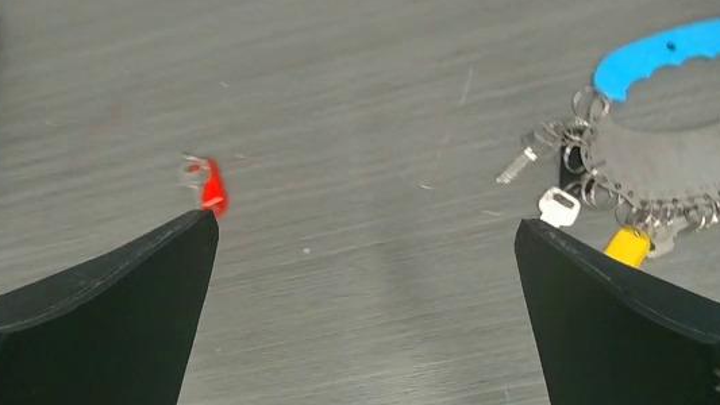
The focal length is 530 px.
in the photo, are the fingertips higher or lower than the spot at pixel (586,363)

Higher

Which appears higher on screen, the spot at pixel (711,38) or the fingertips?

The spot at pixel (711,38)

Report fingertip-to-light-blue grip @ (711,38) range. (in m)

0.334 m

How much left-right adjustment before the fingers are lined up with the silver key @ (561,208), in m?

Right 0.126 m

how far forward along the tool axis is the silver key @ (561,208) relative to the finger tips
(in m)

0.120 m

